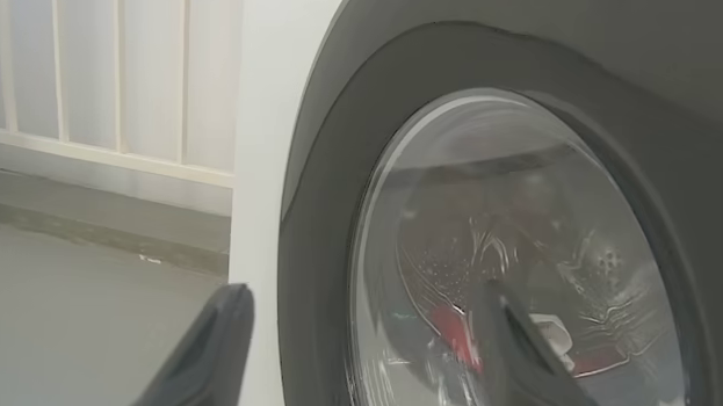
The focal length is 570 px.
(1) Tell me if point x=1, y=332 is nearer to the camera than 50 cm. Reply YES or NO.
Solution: NO
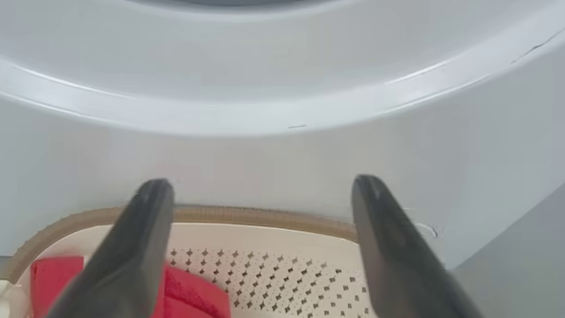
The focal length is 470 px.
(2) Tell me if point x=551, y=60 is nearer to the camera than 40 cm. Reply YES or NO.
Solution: YES
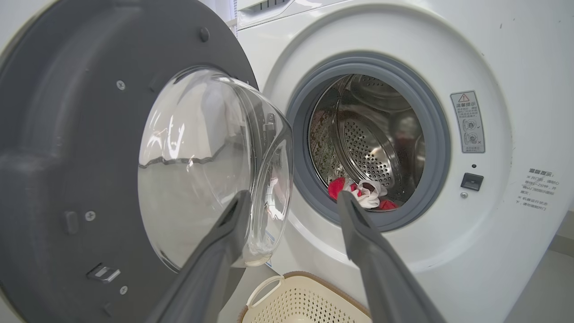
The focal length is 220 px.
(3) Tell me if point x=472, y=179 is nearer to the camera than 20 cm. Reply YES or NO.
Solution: NO
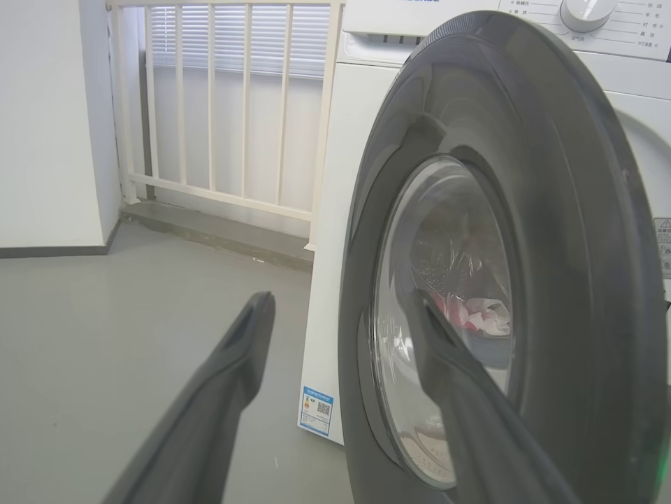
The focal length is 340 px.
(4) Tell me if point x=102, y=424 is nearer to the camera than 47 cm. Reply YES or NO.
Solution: NO
